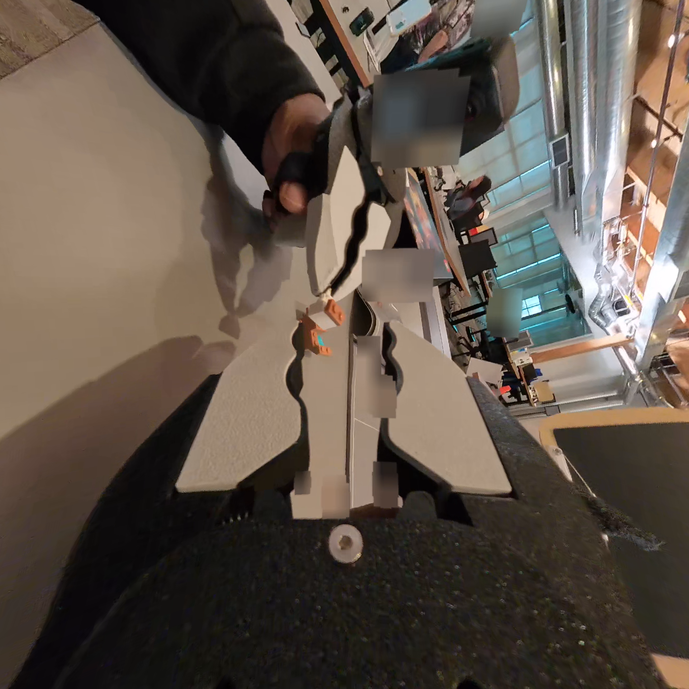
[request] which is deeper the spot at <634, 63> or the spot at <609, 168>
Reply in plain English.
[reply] Farther: the spot at <609, 168>
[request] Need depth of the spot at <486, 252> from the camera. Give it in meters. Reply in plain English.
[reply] About 3.21 meters.
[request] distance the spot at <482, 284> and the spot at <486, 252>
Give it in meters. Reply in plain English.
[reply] Looks like 1.54 meters.
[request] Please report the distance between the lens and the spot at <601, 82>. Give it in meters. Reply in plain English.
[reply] Depth: 3.63 meters.
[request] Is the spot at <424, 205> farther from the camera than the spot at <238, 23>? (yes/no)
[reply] Yes
